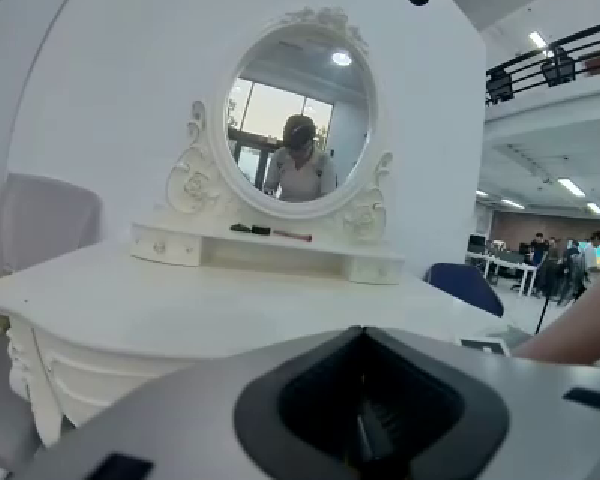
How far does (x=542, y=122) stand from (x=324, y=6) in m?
2.769

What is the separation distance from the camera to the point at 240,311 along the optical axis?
0.383 m

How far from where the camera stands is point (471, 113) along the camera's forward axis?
71.3 cm

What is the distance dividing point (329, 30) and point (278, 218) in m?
0.616

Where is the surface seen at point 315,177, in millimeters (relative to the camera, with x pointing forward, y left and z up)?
(682, -44, 191)

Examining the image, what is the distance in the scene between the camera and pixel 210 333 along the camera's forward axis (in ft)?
1.008

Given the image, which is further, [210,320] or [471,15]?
[471,15]

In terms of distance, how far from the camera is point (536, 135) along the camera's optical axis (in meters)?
1.614

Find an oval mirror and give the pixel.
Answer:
[300,132]

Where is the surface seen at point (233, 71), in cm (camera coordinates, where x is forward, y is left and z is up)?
(55.3, 21.4, 46.7)

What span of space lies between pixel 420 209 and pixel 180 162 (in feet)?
2.571

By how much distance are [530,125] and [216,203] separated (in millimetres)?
3194

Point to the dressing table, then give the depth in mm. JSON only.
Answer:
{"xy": [237, 318], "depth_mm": 359}

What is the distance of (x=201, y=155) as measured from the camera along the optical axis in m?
0.591

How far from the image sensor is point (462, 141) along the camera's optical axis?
0.728 m

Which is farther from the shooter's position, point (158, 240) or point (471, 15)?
point (471, 15)

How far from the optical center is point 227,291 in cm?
44.7

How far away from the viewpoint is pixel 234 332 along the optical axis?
12.66 inches
